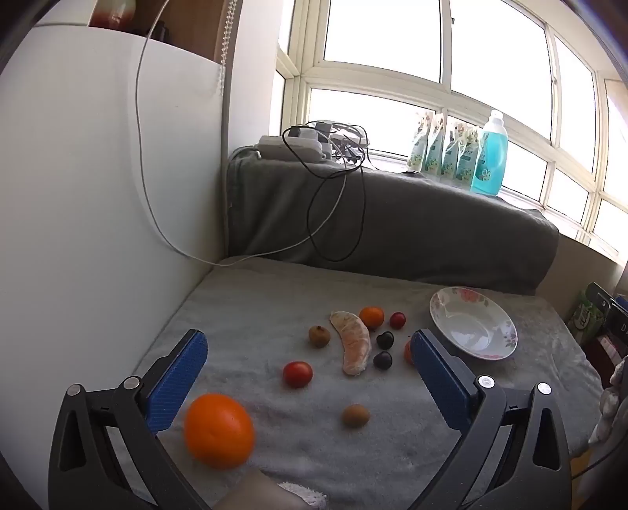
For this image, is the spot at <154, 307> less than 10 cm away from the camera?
no

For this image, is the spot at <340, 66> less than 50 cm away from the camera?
no

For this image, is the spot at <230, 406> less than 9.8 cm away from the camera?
no

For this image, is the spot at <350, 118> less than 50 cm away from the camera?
no

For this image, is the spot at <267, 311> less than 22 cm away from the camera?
no

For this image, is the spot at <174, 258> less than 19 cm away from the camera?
no

